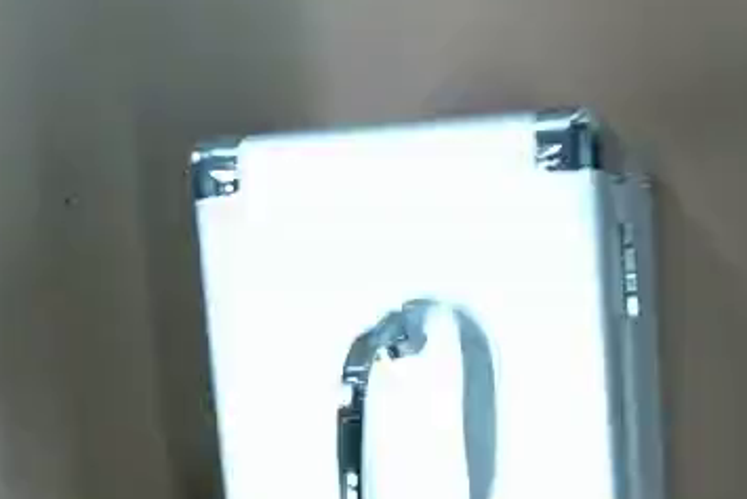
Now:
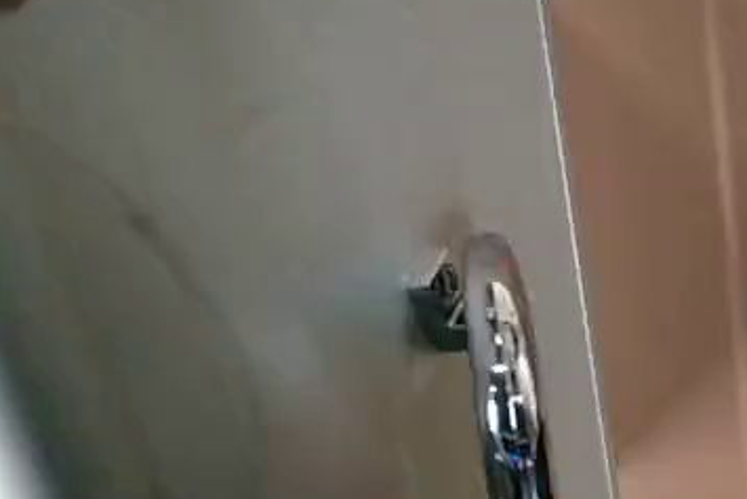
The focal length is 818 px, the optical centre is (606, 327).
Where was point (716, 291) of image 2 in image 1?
out of view
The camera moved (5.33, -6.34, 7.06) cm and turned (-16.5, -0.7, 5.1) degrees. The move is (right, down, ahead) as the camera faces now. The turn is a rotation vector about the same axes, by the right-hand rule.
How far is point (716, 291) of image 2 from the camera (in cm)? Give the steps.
Match in image 1: out of view, so can't triangulate
Depth: about 35.8 cm
